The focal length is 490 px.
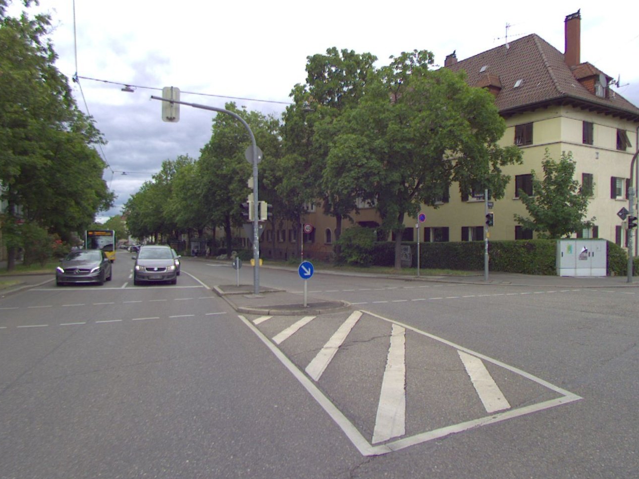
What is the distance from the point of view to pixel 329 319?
32.5 ft

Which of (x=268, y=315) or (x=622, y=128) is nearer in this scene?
(x=268, y=315)

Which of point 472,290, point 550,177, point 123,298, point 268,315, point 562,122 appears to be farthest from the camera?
point 562,122

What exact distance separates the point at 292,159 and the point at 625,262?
1855cm

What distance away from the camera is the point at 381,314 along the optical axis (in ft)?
34.8

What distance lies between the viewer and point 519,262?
83.4 feet

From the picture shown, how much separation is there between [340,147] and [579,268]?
41.5 feet

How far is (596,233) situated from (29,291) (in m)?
29.1

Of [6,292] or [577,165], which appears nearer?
[6,292]

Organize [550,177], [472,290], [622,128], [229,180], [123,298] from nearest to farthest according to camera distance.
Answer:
1. [123,298]
2. [472,290]
3. [550,177]
4. [622,128]
5. [229,180]

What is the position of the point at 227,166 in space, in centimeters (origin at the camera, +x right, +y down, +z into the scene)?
(-858, -652, 4541)

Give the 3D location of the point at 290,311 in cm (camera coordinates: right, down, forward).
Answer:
(-65, 154, 1093)

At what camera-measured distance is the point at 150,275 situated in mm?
20002

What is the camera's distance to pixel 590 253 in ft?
79.1

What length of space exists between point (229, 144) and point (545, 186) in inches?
1324

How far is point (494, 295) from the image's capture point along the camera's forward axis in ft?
49.1

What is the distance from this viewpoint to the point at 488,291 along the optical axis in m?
16.6

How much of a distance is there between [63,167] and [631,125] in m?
34.0

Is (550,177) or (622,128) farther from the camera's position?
(622,128)

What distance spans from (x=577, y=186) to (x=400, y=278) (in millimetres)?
12447

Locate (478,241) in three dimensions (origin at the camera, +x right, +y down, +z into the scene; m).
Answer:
(8.82, 0.13, 27.96)

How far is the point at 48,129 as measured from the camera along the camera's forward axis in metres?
27.9

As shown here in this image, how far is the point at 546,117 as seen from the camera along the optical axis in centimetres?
2826
